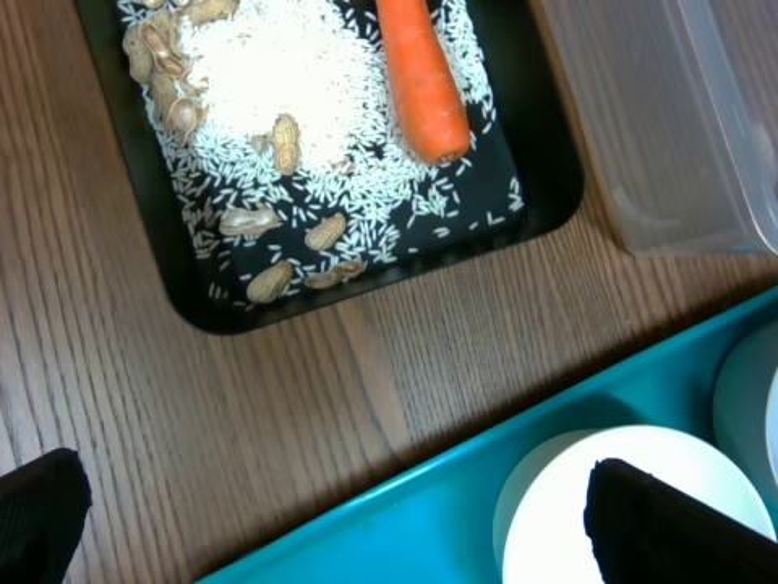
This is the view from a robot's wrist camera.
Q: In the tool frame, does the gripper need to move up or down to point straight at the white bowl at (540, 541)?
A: down
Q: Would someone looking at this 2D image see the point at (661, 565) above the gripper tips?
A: no
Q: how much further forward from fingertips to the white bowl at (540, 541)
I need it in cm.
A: 7.8cm
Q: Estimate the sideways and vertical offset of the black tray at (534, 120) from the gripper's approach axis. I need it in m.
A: 0.092m to the right and 0.036m up
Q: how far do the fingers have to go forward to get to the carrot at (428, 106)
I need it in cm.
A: 17.7cm
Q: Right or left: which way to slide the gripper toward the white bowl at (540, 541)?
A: right
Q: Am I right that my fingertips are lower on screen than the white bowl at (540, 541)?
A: no
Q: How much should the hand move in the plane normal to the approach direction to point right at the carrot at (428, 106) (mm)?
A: 41mm to the right and 44mm up
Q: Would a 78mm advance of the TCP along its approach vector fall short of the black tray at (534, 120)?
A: yes
